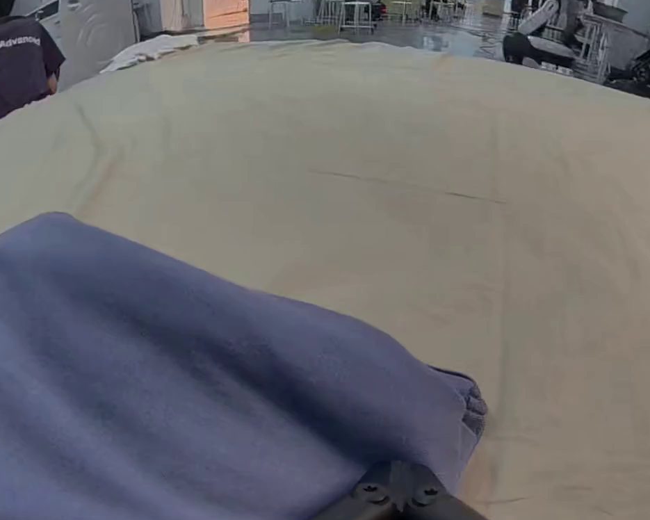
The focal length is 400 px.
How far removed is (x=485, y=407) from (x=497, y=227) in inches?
5.39

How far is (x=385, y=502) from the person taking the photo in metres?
0.08

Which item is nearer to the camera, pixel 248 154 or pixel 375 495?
pixel 375 495

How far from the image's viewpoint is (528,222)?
24.1 cm

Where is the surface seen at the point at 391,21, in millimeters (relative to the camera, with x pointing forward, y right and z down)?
(5507, 866, -3781)

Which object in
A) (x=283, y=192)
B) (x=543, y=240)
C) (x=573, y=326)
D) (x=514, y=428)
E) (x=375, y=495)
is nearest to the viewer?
(x=375, y=495)

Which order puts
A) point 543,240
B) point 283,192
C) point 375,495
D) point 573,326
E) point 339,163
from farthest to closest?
point 339,163, point 283,192, point 543,240, point 573,326, point 375,495

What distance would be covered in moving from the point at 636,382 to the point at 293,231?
205mm

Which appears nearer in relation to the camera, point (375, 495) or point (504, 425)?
point (375, 495)

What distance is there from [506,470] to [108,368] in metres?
0.14

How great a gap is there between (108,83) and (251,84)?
0.45 m

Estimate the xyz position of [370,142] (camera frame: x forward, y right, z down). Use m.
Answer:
(0.348, 0.038, -0.106)

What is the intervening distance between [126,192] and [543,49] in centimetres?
385.3

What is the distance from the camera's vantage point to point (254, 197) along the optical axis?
27.5 cm

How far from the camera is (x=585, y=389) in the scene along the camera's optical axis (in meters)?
0.14

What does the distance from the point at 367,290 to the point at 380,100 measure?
0.34m

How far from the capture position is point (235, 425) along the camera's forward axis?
0.11m

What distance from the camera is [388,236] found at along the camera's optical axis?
0.23 metres

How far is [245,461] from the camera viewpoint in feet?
0.34

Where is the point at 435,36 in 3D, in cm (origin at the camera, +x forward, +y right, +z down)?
(458.8, 131.9, -299.7)

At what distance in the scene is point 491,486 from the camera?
114mm

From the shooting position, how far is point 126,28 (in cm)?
216.5
